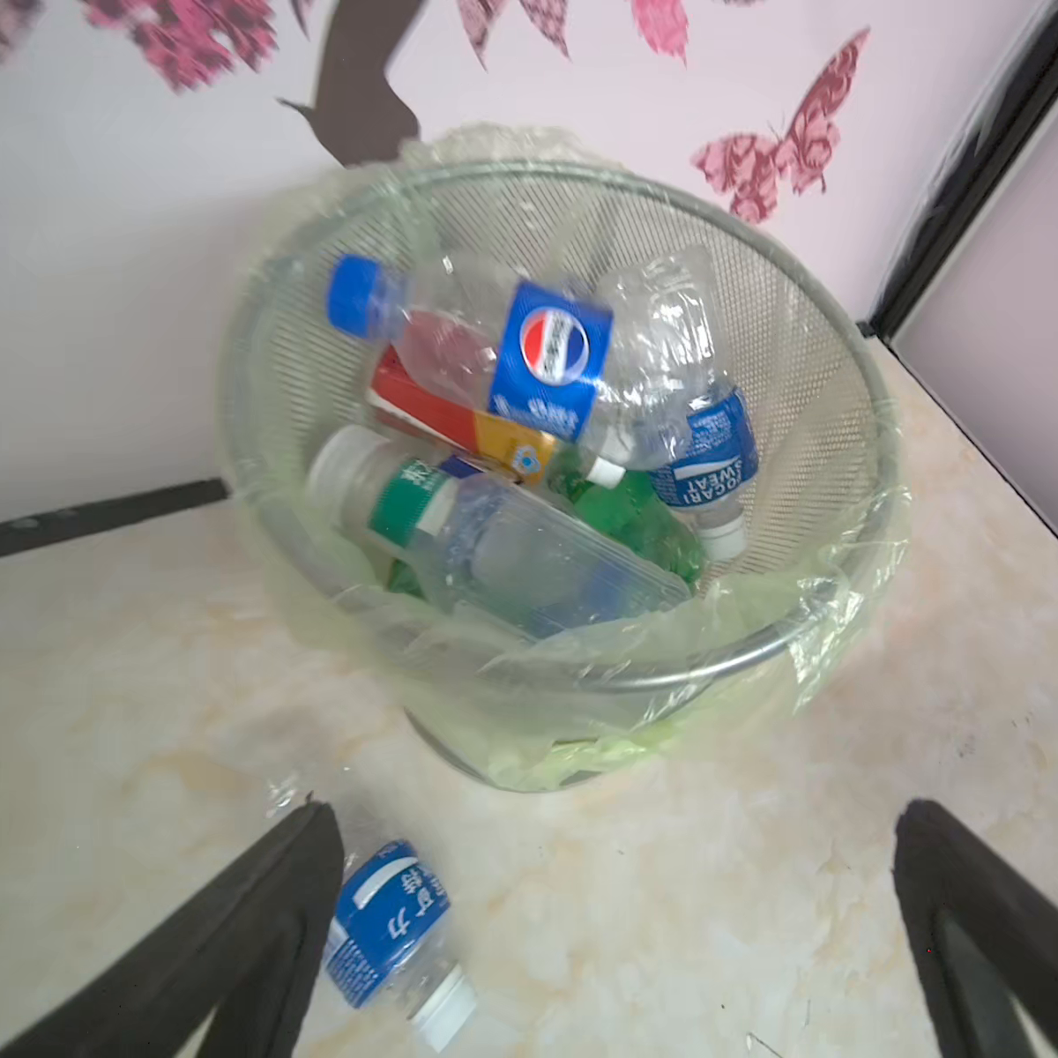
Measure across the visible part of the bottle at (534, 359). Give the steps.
Real size ~ 18.0 cm
Edges: (345, 255), (686, 442)
Size in pixels = sqrt((686 - 345)**2 + (442 - 255)**2) = 389 px
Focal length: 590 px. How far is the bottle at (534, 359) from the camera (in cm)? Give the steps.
Depth = focal length * real size / size in pixels = 590 * 18.0 / 389 = 27.3 cm
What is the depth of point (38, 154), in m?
0.31
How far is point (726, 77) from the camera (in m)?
0.47
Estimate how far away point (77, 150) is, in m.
0.32
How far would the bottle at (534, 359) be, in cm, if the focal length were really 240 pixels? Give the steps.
Depth = focal length * real size / size in pixels = 240 * 18.0 / 389 = 11.1 cm
